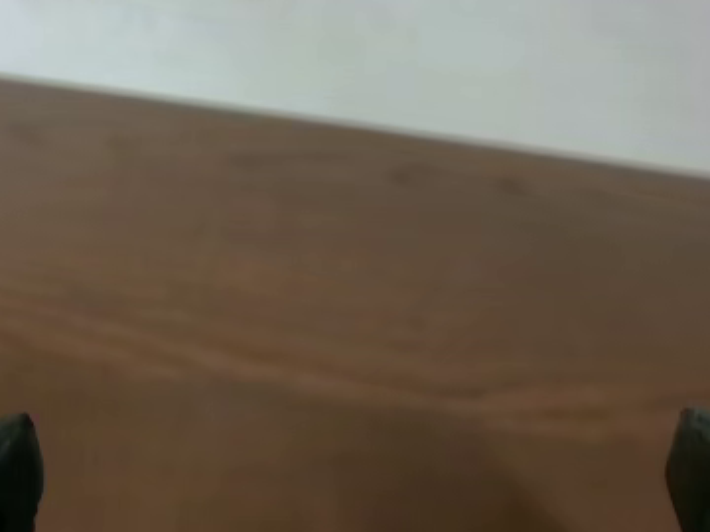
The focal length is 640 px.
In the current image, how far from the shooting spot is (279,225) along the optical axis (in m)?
0.46

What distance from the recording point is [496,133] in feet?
1.99

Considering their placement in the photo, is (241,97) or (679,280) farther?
(241,97)

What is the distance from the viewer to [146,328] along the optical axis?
355 mm

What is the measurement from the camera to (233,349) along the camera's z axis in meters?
0.35

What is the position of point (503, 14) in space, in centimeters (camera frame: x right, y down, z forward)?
(12.9, -21.8, 54.4)

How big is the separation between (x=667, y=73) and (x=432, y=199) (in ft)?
0.82

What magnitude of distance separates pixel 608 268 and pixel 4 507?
43.4cm

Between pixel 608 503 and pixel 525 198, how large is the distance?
28.7cm

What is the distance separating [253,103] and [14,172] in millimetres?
227

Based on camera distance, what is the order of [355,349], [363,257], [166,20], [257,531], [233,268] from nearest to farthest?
[257,531] → [355,349] → [233,268] → [363,257] → [166,20]

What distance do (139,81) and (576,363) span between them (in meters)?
0.48

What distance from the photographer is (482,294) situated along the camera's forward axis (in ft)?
1.36

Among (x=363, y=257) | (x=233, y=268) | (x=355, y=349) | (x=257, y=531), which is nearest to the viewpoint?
(x=257, y=531)

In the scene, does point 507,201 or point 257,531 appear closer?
point 257,531

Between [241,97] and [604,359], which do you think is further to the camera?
[241,97]

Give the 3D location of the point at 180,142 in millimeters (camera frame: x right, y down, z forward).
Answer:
(-150, -106, 543)

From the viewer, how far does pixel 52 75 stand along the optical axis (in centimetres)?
61.8

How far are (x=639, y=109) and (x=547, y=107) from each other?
0.08 m

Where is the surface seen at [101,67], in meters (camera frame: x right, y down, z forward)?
(-0.246, -0.193, 0.608)

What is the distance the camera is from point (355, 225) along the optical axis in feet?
1.53

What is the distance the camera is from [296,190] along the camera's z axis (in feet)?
1.64

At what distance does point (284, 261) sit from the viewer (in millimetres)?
422
